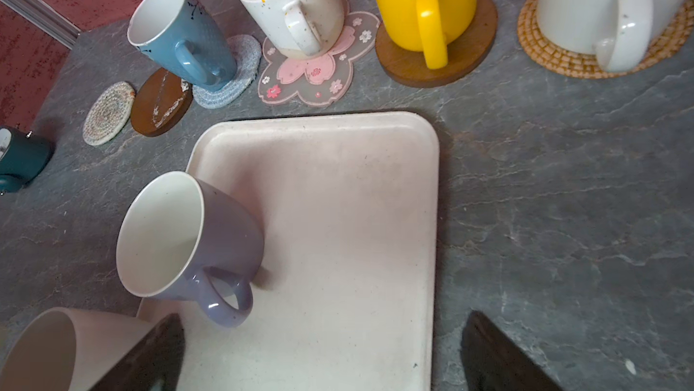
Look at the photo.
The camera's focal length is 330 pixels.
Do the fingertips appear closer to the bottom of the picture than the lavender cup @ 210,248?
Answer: yes
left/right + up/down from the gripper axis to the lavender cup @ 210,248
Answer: left 7.8 cm and down 7.5 cm
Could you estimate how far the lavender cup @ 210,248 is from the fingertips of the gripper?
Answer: 15.9 cm
